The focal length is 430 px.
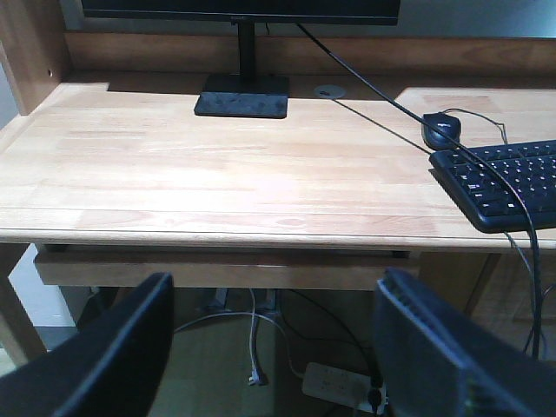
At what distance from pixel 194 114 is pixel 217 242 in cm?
33.7

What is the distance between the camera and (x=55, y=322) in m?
1.185

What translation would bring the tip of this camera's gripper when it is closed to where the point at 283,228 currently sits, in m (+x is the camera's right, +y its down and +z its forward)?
(0.005, 0.016, 0.435)

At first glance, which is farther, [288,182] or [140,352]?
[288,182]

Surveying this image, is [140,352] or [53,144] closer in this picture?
[140,352]

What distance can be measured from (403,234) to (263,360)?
0.821m

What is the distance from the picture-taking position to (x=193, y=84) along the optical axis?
0.901 metres

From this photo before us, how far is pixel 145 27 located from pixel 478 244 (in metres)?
0.776

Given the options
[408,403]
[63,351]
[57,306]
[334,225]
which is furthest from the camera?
[57,306]

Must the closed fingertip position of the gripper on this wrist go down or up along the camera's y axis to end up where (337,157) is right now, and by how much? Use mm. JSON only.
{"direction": "up", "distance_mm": 88}

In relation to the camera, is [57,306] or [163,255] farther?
[57,306]

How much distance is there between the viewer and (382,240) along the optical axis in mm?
543

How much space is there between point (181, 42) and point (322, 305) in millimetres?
887

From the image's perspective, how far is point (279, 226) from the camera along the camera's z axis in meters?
0.558

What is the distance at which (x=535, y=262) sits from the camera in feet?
1.750

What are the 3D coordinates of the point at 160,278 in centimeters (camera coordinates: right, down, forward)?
(-3.2, 2.2, 11.4)

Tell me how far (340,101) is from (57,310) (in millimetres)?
914

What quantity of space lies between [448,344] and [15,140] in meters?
0.785

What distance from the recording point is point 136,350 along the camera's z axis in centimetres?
9.7

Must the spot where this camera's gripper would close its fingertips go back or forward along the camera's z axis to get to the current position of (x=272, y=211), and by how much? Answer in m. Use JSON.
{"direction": "forward", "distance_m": 0.460}

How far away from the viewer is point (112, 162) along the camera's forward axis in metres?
0.664

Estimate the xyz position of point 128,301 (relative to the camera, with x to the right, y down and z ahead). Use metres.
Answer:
(-0.035, 0.025, 0.099)

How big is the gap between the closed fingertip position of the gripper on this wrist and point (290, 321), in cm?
125.9

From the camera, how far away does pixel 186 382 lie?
117.5 cm

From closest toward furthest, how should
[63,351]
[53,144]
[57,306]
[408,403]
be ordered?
[63,351]
[408,403]
[53,144]
[57,306]

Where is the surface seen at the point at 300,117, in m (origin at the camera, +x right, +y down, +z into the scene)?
(0.038, -0.141, 0.796)

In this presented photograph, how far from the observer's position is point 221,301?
4.512 ft
